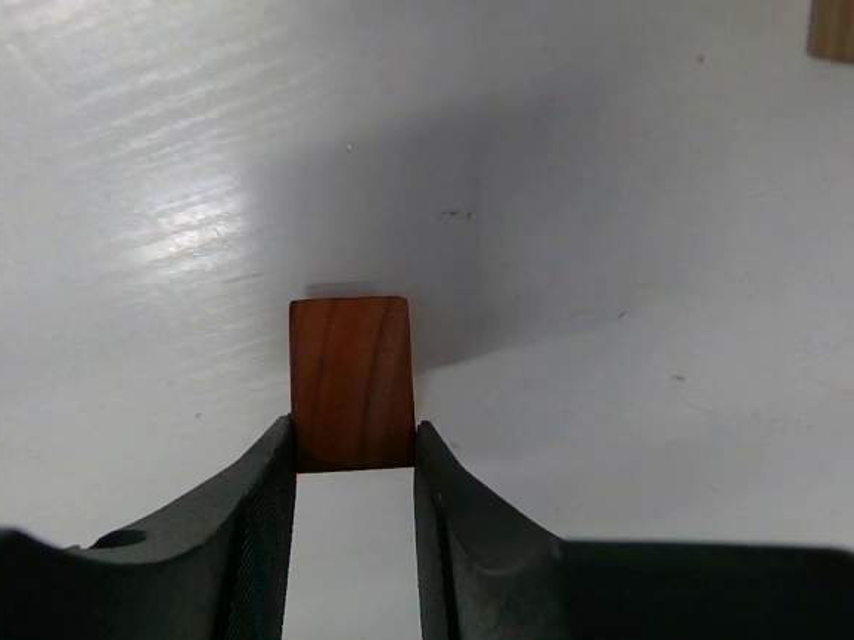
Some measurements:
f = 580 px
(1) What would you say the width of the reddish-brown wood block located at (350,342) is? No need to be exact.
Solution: Probably around 31 mm.
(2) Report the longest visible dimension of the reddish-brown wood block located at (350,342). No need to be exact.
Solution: close to 44 mm
